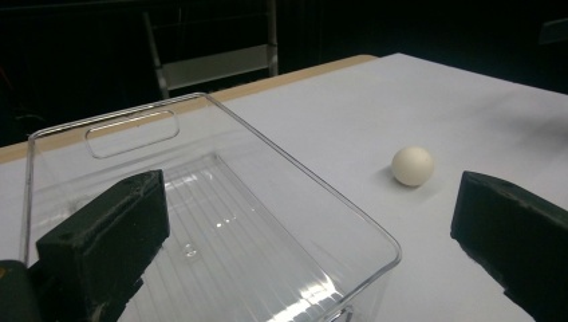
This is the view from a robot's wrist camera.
Q: Is the spot at (73, 185) at less than 10 cm from the camera?
A) Yes
B) No
A: B
Q: Do you think the ball at (414, 164) or the spot at (257, 31) is closer to the camera?
A) the spot at (257, 31)
B) the ball at (414, 164)
A: B
Q: Quick one: the spot at (363, 86) or the spot at (259, 74), which is farther out from the camera?
A) the spot at (363, 86)
B) the spot at (259, 74)
A: B
